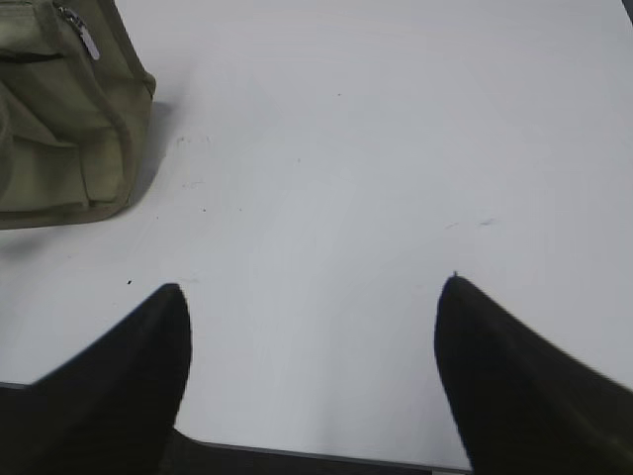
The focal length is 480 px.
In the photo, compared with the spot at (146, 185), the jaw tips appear lower.
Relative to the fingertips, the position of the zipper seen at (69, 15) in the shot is higher.
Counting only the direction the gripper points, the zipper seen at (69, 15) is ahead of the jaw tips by 26.1 cm.
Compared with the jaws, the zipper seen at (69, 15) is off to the left.
